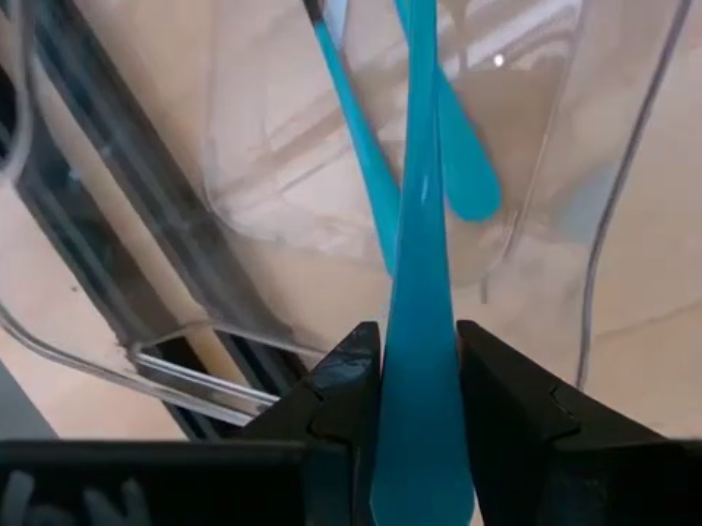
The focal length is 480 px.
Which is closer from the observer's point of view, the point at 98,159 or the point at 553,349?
the point at 553,349

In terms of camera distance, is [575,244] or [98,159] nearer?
[575,244]

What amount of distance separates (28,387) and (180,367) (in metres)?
0.134

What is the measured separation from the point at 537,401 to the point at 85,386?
30.3 centimetres

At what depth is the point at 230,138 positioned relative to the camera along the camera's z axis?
0.221m

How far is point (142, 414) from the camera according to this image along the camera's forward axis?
287mm

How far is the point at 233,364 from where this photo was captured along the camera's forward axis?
0.252m

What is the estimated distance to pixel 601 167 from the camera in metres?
0.184

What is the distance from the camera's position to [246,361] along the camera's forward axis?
23.9 centimetres

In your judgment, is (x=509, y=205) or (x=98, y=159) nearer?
(x=509, y=205)

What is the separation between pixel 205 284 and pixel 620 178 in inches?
7.37

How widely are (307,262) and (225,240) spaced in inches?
1.72

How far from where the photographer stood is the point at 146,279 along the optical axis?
0.824 feet

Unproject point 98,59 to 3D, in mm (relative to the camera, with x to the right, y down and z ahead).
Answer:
(-116, -94, 220)

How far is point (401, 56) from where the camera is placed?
19.0cm

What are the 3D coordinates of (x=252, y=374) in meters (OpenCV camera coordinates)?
(-0.050, 0.057, 0.240)

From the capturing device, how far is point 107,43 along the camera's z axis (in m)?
0.223
